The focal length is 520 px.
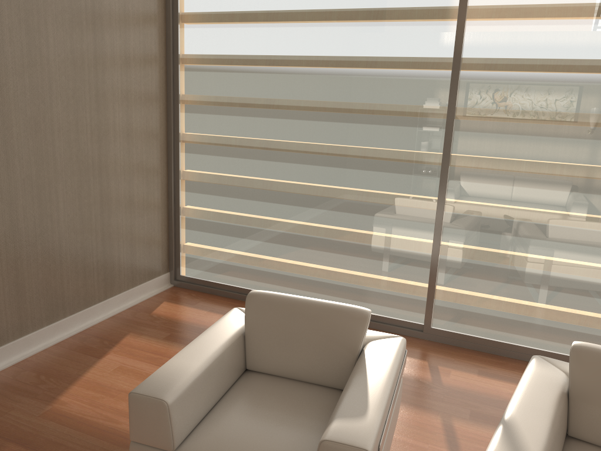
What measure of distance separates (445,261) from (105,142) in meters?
2.49

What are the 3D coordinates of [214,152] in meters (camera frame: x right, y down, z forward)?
(-0.68, -0.58, 4.12)

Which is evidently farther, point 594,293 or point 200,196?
point 200,196

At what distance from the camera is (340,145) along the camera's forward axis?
370cm

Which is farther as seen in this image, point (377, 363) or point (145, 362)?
point (145, 362)

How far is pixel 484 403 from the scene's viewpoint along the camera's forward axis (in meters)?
2.94

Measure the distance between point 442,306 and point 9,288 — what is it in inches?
109

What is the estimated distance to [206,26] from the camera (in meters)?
3.93

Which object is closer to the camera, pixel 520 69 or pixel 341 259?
pixel 520 69

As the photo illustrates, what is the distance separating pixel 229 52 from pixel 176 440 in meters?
2.91

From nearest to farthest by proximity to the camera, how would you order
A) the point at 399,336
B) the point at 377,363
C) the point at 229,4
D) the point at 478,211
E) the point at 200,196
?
the point at 377,363 < the point at 399,336 < the point at 478,211 < the point at 229,4 < the point at 200,196

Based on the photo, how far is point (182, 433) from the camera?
1.89 meters

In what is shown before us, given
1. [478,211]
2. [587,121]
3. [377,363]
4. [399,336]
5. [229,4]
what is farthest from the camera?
[229,4]

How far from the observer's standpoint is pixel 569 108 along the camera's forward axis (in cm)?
308

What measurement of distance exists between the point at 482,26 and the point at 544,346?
6.79 feet

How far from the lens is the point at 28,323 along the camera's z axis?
3.23 meters

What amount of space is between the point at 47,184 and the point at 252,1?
1901 mm

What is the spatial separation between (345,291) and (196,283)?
1333mm

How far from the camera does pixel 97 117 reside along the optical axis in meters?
3.53

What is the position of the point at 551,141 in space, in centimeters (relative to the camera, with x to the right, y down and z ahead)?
(152, -51, 315)

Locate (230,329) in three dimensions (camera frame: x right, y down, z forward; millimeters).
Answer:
(-318, 477, 2383)

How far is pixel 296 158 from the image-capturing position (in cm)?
386

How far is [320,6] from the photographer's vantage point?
3567mm
